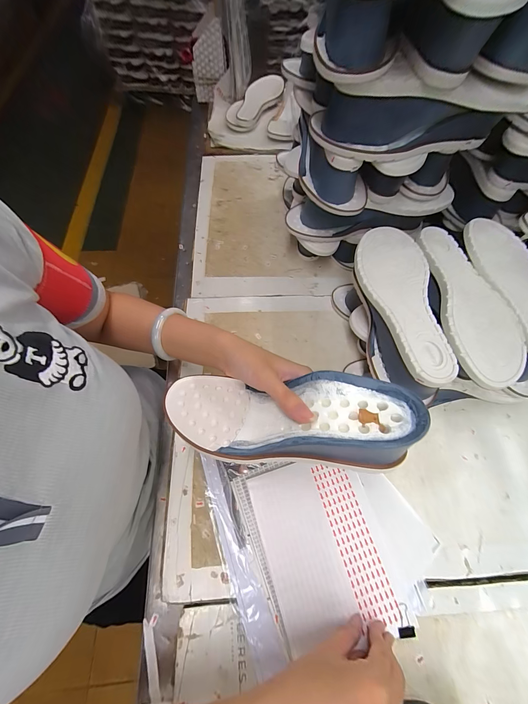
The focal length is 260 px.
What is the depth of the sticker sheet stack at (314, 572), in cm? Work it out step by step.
Endpoints: (336, 466), (396, 639)
Physical size ≈ 23.2 cm
Size in pixels = √((396 - 336)² + (639 - 466)²) = 183 px
Distance = focal length · physical size / size in pixels = 260 · 23.2 / 183 = 33.0 cm
